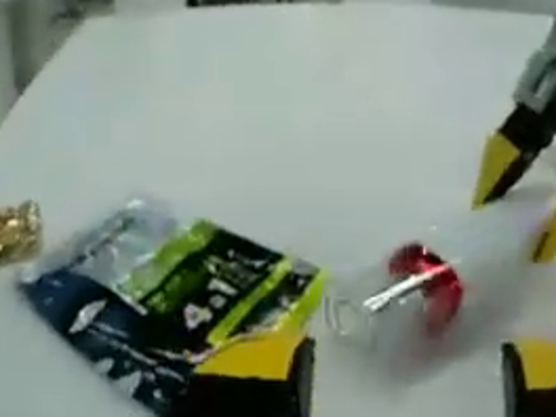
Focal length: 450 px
Query: Can you measure the surface at <291, 411> to the surface at <300, 375> in millimetres?
Result: 15
Query: From where this photo was taken, how far away is the surface at <443, 359> in millimetres?
Result: 191
Query: How far from the camera would you say the surface at <291, 411> is in millimetres?
Result: 90
